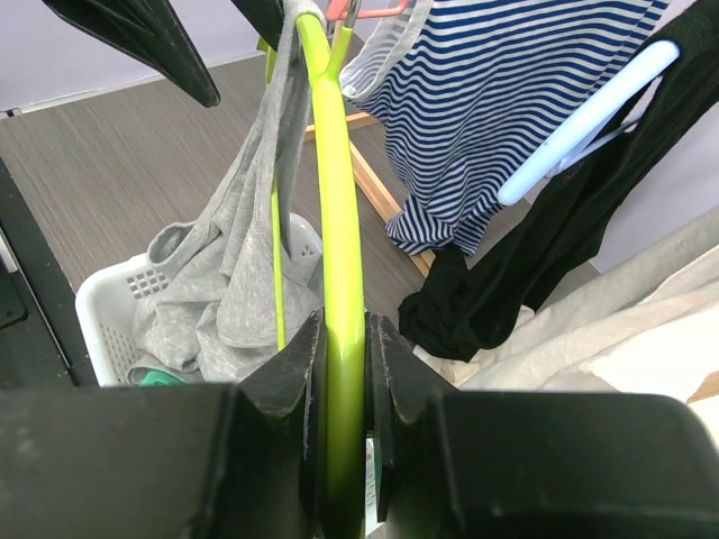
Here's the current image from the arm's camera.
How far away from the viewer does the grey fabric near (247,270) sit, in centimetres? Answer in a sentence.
From the viewpoint of this photo, the grey fabric near (247,270) is 31.2 cm away.
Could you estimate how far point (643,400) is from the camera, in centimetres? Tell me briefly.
The camera is separated from point (643,400) by 3.4 cm.
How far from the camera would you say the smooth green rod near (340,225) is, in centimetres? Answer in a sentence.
The camera sees the smooth green rod near (340,225) at a depth of 13.1 cm.
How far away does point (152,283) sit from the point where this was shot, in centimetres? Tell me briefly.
The z-distance from the camera to point (152,283) is 48.8 cm.
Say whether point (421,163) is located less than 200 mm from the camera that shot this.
no
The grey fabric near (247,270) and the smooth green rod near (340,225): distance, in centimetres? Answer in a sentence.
The segment joining the grey fabric near (247,270) and the smooth green rod near (340,225) has a length of 19.6 cm.
